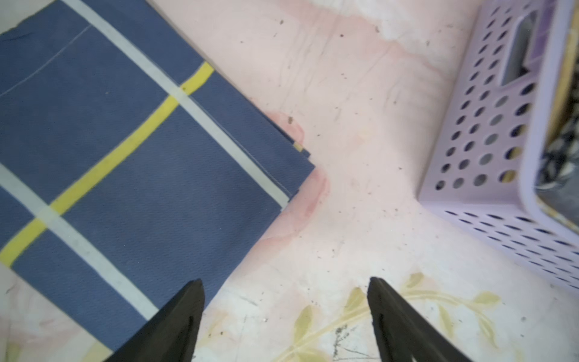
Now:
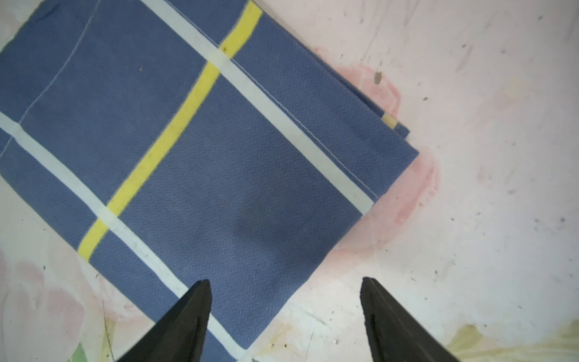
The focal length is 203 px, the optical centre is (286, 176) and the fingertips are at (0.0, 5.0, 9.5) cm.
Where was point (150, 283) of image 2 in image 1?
[87, 281]
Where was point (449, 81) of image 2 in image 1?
[330, 126]
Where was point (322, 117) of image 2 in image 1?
[254, 141]
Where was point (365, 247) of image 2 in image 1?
[285, 235]
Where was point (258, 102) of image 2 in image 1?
[208, 127]
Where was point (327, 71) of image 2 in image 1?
[257, 112]
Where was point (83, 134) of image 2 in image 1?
[35, 139]
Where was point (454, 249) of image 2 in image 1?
[342, 232]
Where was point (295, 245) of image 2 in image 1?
[232, 234]
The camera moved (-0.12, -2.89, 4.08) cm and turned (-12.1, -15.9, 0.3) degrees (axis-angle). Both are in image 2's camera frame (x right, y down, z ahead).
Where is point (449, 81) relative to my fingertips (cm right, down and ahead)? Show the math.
Match in image 1: (330, 126)
Lens distortion: small
Corrected for the turn = (330, 126) rotated by (12.1, 15.9, -0.3) degrees = (401, 68)
Disparity in x = 401 - 449 = -48 px
Pixels from centre = 401 - 286 = 115 px
Depth = (focal length * move right - pixels from centre * move ahead) / disparity = (203 * (-0.12) - 115 * 4.08) / (-48) = (-24.36 - 469.2) / (-48) = -493.56 / (-48) = 10.3 cm
Right of the camera ≈ 8.3 cm
Down from the camera ≈ -4.5 cm
From the fingertips = (right, down, depth) - fingertips = (8.3, -4.5, 10.3) - (0.0, 5.0, 9.5) = (8.3, -9.5, 0.8) cm
Between the fingers? no
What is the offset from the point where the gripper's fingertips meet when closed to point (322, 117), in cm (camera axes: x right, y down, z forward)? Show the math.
Match in image 1: (254, 141)
Lens distortion: small
Corrected for the turn = (254, 141) rotated by (12.1, 15.9, -0.3) degrees = (310, 95)
Disparity in y = 95 - 117 = -22 px
Pixels from centre = 95 - 176 = -81 px
Depth = (focal length * move down - pixels from centre * move ahead) / disparity = (203 * (-2.89) - (-81) * 4.08) / (-22) = (-586.67 - (-330.48)) / (-22) = -256.19 / (-22) = 11.6 cm
Right of the camera ≈ 2.1 cm
Down from the camera ≈ -3.2 cm
From the fingertips = (right, down, depth) - fingertips = (2.1, -3.2, 11.6) - (0.0, 5.0, 9.5) = (2.1, -8.2, 2.1) cm
Between the fingers? no
